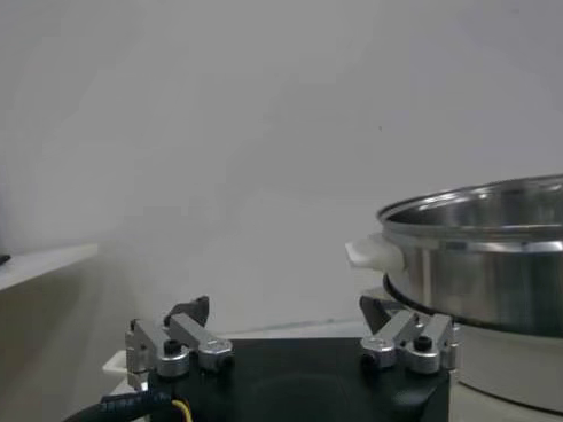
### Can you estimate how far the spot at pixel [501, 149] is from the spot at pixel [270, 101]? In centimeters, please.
39.4 cm

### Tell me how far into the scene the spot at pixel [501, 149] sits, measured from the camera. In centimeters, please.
63.5 cm

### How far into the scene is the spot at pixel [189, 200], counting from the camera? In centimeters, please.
68.0 cm

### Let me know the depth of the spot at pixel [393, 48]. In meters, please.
0.630 m

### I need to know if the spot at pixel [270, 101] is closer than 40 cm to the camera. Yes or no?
no

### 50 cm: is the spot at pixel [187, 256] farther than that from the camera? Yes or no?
yes

